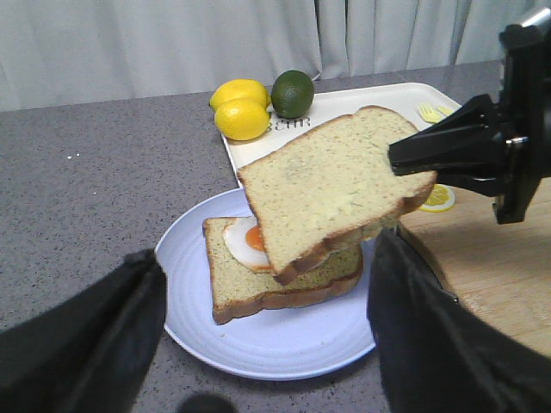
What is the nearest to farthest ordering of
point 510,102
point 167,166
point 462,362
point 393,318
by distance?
point 462,362 → point 393,318 → point 510,102 → point 167,166

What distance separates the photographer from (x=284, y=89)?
2.054 feet

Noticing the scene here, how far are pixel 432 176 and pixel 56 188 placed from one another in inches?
17.44

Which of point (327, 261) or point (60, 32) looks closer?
point (327, 261)

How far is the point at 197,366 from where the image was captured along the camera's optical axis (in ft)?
1.067

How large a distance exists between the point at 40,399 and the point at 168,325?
273mm

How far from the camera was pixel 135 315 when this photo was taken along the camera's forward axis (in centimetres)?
9.1

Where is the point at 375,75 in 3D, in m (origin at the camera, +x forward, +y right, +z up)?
(0.821, 0.193, 0.217)

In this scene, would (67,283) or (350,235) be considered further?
(67,283)

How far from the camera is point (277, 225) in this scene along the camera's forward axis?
0.316m

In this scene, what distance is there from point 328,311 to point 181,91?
1.728ft

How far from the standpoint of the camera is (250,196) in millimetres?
344

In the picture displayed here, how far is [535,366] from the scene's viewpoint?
64 mm

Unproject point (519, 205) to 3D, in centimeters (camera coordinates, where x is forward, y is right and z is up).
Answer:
(30.0, 17.1, -1.3)

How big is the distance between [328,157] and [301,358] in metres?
0.156

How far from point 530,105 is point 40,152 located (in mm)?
589

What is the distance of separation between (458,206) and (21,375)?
1.499 ft

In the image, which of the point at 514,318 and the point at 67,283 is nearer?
the point at 514,318

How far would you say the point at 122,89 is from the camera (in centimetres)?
72.6

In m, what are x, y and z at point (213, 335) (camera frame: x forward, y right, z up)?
(0.340, -0.050, -0.118)

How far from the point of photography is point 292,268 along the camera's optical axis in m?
0.300

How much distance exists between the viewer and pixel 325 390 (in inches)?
12.23

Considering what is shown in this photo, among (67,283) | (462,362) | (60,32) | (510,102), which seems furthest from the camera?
(60,32)
